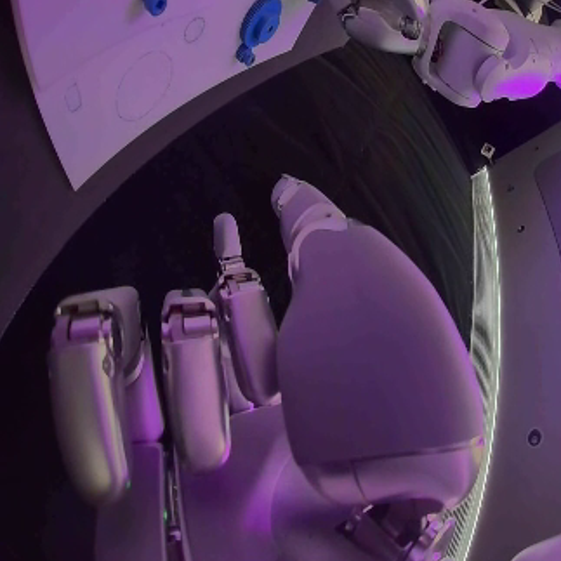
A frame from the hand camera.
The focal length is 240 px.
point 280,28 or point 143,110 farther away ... Point 280,28.
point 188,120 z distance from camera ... 303 millimeters.
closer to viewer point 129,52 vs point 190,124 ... Point 129,52.
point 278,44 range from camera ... 304 millimeters.
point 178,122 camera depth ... 285 millimeters.
